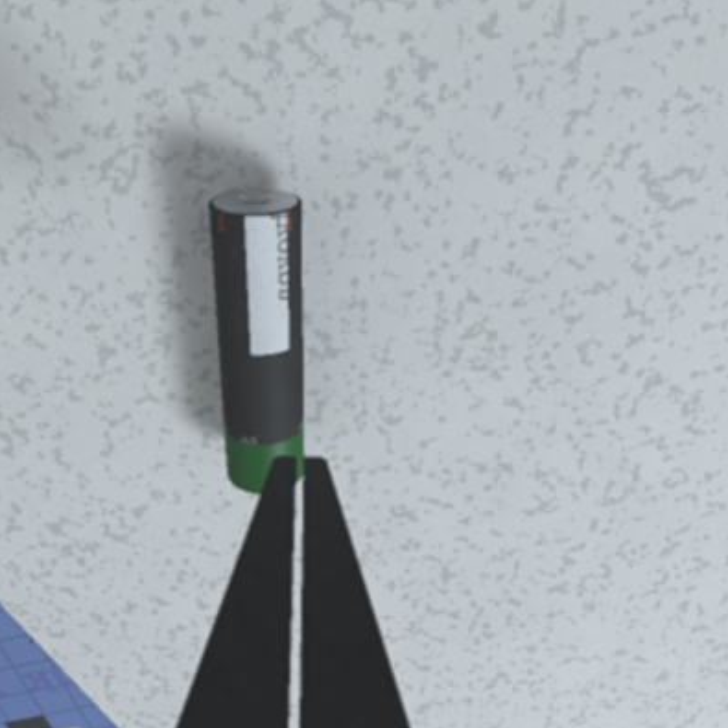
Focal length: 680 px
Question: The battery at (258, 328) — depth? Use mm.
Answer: 132 mm

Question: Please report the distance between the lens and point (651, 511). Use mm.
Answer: 193 mm

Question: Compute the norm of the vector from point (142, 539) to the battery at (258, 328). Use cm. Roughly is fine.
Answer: 8 cm

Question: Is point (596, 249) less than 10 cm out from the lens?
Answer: Nope

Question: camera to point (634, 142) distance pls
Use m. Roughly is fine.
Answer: 0.14 m

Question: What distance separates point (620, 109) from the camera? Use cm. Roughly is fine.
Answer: 14 cm

